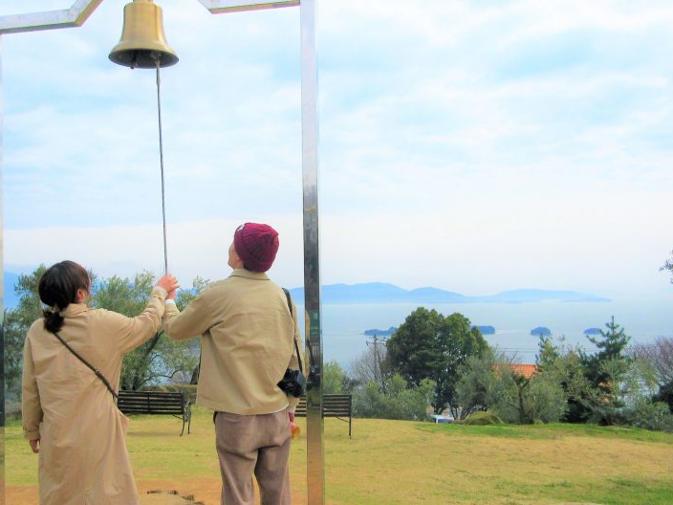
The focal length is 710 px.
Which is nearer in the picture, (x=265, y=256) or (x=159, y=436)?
(x=265, y=256)

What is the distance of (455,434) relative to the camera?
34.6ft

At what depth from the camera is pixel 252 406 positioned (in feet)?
11.3

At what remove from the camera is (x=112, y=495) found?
339cm

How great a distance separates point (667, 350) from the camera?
34.7 meters

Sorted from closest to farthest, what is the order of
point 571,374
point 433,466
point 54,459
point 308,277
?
1. point 54,459
2. point 308,277
3. point 433,466
4. point 571,374

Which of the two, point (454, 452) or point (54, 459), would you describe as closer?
point (54, 459)

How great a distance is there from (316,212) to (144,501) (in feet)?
6.32

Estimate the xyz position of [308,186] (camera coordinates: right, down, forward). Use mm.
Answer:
(-162, -373, 4031)

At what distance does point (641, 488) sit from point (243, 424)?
17.1 ft

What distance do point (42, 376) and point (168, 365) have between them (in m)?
14.4

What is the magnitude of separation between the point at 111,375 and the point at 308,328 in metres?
1.11

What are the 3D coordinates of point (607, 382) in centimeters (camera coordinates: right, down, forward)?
(815, 392, 2210)

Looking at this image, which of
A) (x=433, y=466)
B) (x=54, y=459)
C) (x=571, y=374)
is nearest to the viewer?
(x=54, y=459)

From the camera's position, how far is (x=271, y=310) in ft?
11.8

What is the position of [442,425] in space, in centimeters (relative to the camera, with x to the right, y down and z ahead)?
(174, 286, 1191)

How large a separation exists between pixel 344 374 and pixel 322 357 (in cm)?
2316

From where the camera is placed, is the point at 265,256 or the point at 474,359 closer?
the point at 265,256

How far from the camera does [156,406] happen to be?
11.1m

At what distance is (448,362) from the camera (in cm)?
3011

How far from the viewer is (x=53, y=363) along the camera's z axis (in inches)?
132

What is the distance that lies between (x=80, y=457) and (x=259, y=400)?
89 cm

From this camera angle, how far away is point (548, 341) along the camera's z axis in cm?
2190
